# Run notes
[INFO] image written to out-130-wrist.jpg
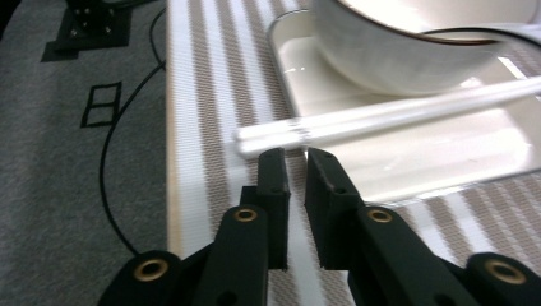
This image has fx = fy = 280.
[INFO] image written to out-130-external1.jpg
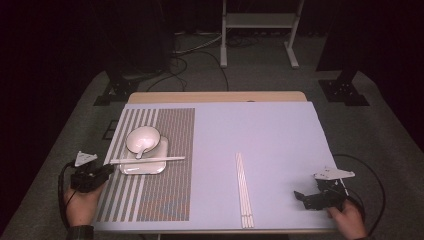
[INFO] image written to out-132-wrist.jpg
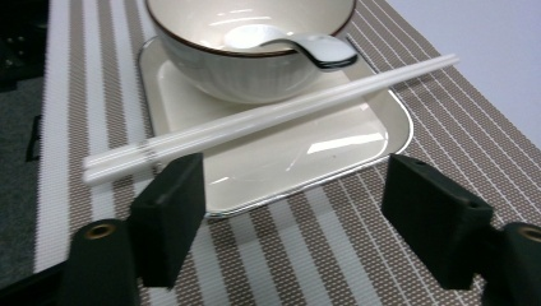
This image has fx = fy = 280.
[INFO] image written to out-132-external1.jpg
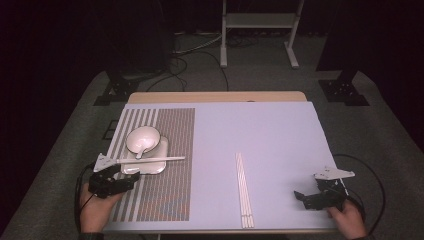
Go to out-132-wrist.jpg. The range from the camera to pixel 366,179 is seventeen centimetres.
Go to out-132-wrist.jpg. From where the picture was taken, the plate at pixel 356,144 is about eighteen centimetres away.
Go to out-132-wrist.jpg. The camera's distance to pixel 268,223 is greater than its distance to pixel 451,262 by eight centimetres.
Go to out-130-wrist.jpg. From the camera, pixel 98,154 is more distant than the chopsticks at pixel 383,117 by seventy-six centimetres.
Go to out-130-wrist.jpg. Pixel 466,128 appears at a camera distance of seventeen centimetres.
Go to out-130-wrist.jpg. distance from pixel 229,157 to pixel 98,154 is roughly ninety-three centimetres
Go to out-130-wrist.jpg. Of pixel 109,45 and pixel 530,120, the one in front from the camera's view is pixel 530,120.
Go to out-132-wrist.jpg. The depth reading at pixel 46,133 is seventeen centimetres.
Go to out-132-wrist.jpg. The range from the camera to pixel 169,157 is fifteen centimetres.
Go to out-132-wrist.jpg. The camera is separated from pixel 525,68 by twenty-three centimetres.
